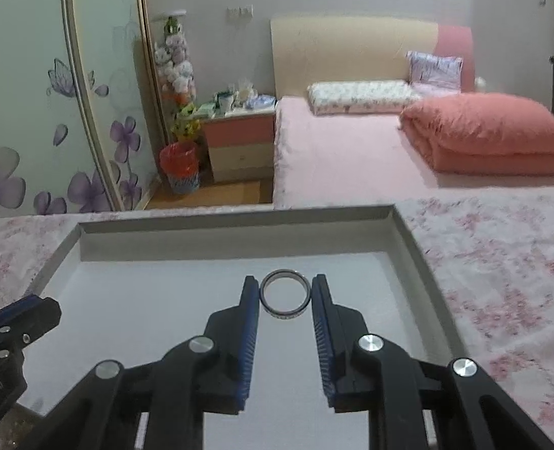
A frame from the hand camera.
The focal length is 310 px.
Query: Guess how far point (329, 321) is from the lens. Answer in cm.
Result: 9.4
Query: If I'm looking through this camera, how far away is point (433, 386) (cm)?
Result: 6.8
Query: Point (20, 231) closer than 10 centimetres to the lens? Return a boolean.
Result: false
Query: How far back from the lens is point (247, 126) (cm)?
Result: 185.6
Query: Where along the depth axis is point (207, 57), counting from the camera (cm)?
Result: 191.1
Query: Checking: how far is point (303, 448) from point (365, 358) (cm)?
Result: 10.8
